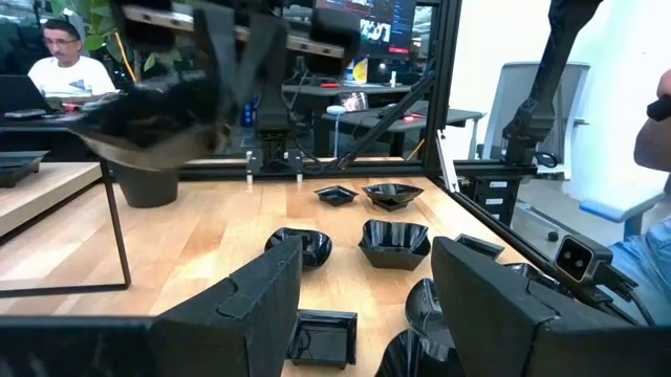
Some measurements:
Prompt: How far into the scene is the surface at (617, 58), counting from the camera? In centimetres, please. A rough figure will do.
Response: 225 cm

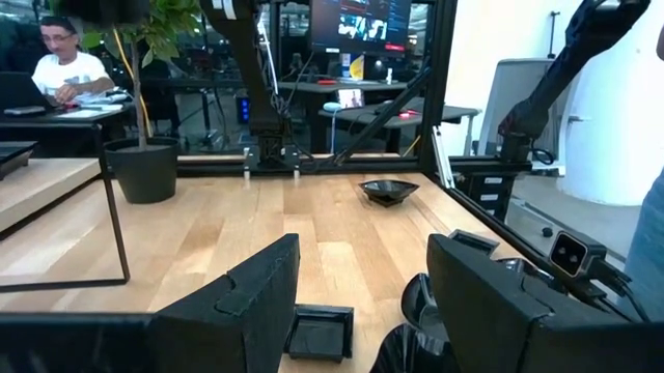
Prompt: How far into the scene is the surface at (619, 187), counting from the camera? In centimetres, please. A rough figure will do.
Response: 233 cm

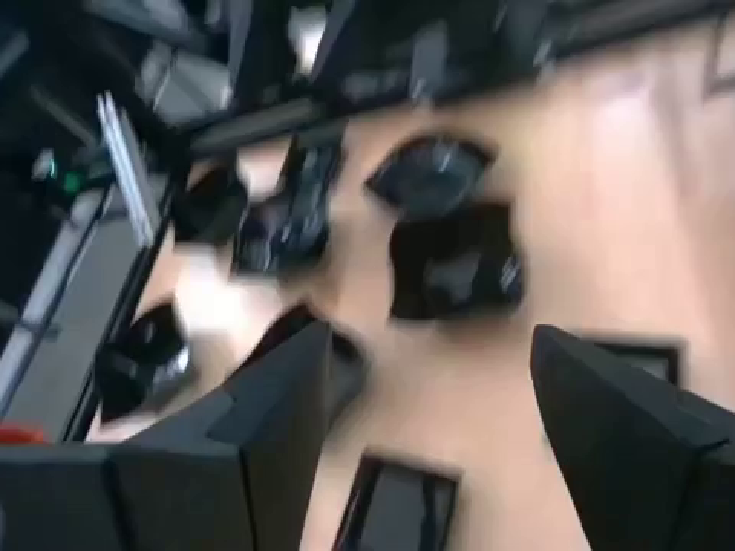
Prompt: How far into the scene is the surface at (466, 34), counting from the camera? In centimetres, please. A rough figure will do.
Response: 42 cm

